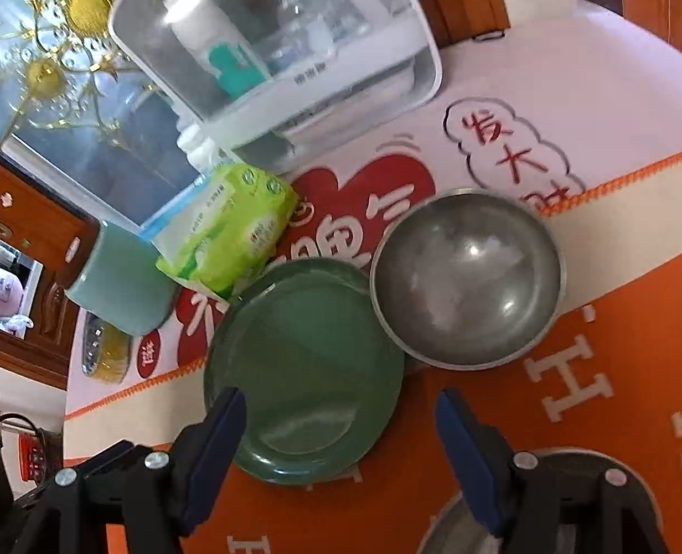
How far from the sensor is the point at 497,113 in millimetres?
286

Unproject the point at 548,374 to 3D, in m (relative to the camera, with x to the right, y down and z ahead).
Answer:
(0.129, 0.058, 0.175)

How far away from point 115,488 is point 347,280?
8.16 inches

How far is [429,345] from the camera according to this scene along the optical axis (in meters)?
0.175

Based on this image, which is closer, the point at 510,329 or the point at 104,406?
the point at 510,329

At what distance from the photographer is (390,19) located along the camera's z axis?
241 mm

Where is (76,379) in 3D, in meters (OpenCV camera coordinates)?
(-0.462, 0.168, 0.435)

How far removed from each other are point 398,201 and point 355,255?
6.2 centimetres

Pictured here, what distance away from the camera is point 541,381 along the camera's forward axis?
0.574ft

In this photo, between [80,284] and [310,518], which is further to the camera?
[80,284]

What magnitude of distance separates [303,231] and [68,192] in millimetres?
378

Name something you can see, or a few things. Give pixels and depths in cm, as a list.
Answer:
- green plate [305, 373]: 24.6 cm
- steel bowl [468, 278]: 19.4 cm

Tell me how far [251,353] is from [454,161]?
24.5cm

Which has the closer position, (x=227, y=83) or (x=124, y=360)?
(x=227, y=83)

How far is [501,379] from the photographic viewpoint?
0.187 m

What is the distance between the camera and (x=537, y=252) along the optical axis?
6.56 inches

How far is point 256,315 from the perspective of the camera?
0.929 ft

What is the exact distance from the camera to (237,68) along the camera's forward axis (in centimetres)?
28.1
